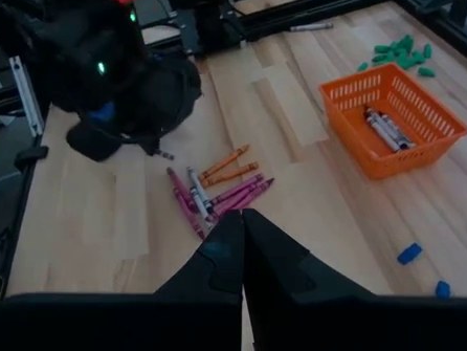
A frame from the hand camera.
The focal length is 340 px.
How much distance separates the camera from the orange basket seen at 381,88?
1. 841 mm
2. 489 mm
2

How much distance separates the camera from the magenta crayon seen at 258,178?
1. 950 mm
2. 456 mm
2

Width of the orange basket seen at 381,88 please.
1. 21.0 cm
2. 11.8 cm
2

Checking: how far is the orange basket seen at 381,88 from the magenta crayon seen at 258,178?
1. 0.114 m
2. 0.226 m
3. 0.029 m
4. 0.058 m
2

